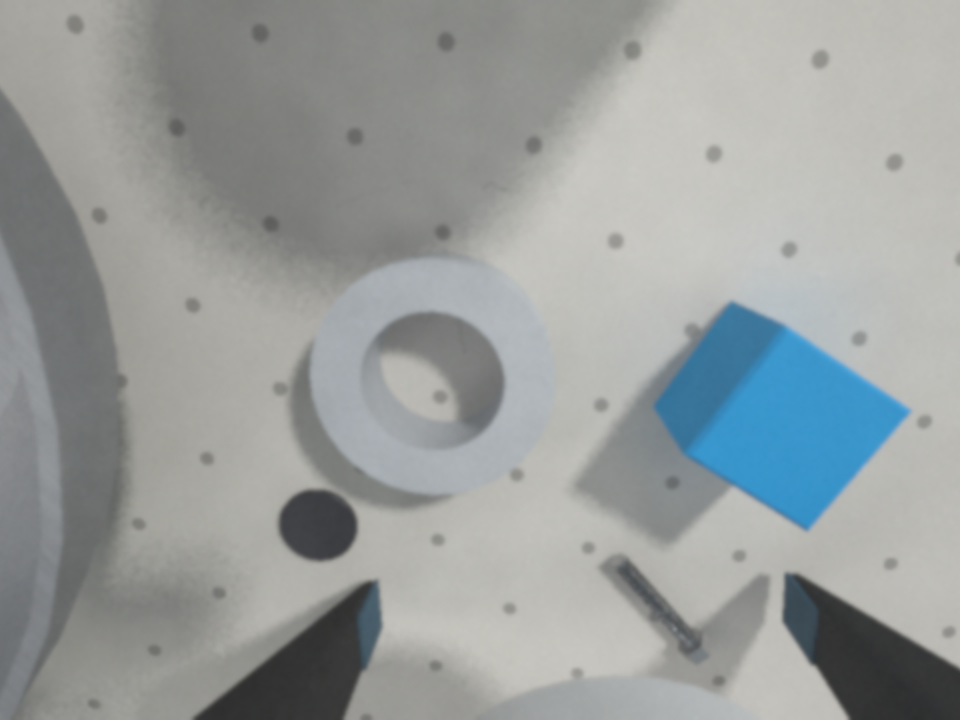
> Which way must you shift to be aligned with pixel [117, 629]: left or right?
left
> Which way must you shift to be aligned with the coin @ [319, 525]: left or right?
left
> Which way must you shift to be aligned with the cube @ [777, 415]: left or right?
right
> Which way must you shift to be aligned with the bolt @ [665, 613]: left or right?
right
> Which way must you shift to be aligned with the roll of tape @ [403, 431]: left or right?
left
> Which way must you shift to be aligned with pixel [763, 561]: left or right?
right
